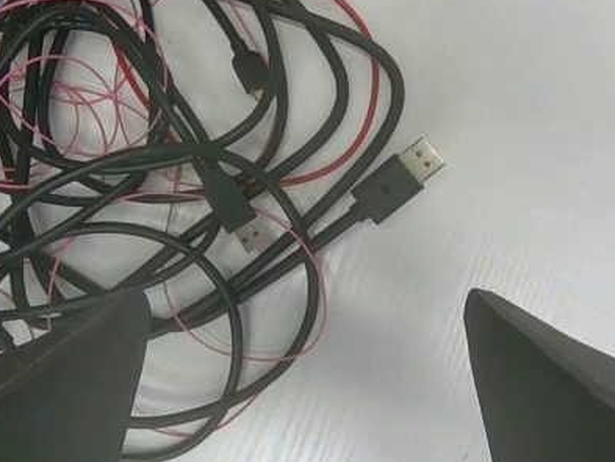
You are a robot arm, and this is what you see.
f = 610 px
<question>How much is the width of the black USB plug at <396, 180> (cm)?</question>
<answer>I'd say 2.0 cm.</answer>
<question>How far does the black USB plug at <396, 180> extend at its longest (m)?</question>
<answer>I'd put the black USB plug at <396, 180> at 0.042 m.</answer>
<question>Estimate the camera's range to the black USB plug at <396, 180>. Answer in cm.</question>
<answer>Close to 26.5 cm.</answer>
